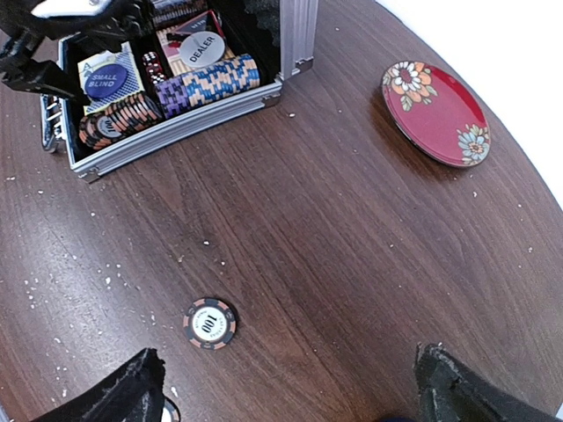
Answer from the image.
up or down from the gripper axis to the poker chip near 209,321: down
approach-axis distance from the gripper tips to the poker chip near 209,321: 9.5 cm
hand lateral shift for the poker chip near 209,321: 5.9 cm left
